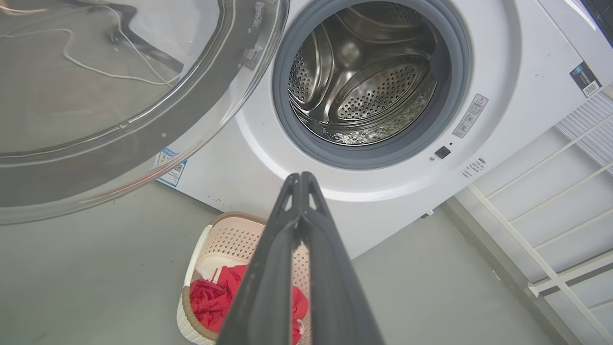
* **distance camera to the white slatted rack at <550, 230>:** 1.35 meters
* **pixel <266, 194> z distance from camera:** 0.57 meters
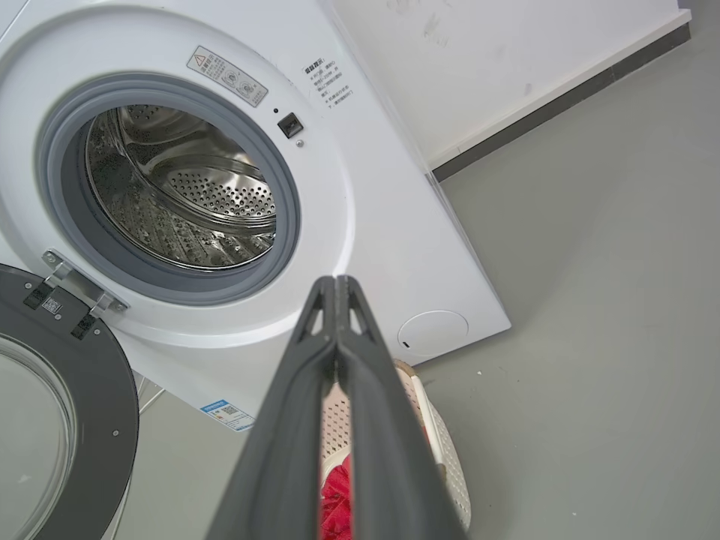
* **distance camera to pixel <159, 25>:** 0.34 meters
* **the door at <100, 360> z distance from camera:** 0.52 meters
